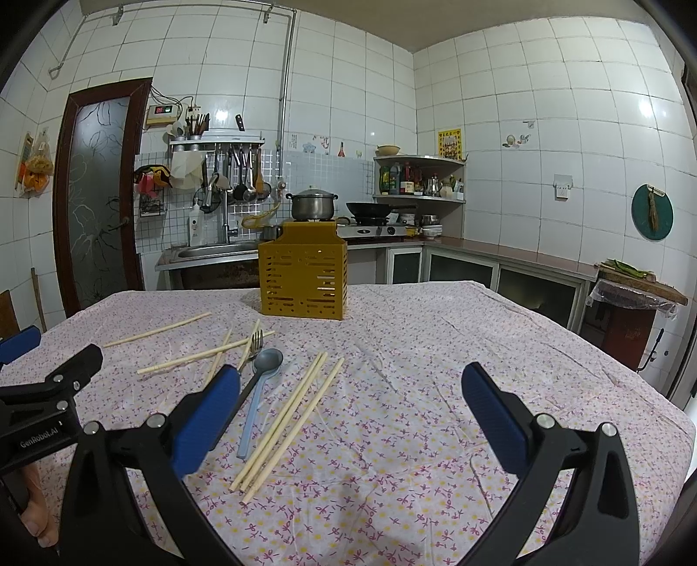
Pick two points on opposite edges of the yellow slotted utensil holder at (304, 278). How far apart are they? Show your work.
Physical span ~ 15.6 cm
Edge pixels: (258, 271), (346, 271)
Span in pixels = 346 - 258 = 88 px
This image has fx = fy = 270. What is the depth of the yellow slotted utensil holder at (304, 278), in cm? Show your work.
Depth = focal length * physical span / span in pixels = 270 * 15.6 / 88 = 47.9 cm
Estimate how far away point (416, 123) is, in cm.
217.5
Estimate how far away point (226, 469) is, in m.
0.156
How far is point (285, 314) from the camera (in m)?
0.474
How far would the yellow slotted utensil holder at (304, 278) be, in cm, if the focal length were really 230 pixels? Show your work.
Depth = focal length * physical span / span in pixels = 230 * 15.6 / 88 = 40.8 cm
